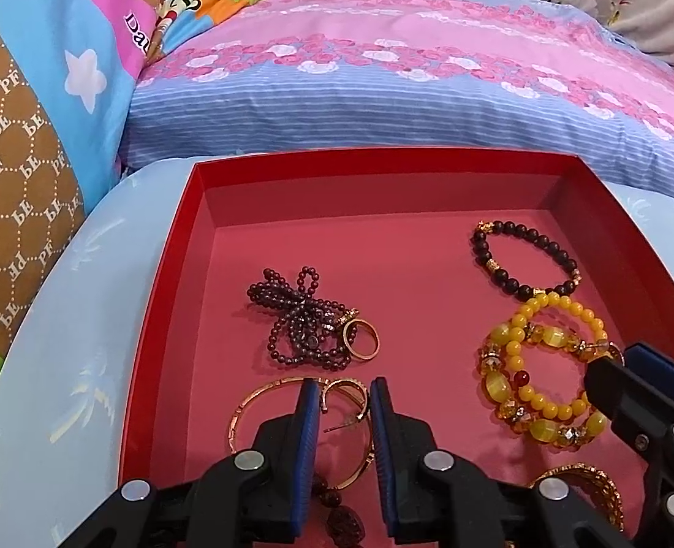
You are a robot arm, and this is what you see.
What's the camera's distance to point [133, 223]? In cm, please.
23.6 cm
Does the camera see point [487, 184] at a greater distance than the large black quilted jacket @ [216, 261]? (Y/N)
large black quilted jacket not found
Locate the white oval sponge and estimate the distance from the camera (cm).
no white oval sponge in this image
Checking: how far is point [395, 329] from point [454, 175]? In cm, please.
10.1 cm
